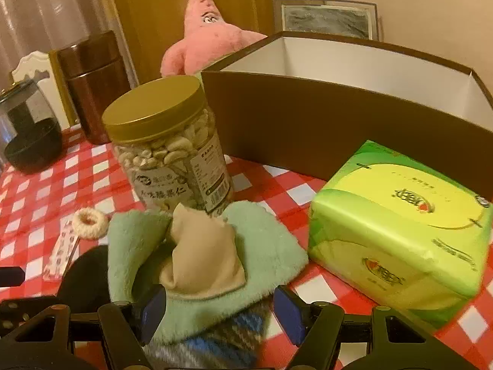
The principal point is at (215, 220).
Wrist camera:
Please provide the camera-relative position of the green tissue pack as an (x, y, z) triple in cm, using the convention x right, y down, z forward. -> (11.1, 0.3, 15.3)
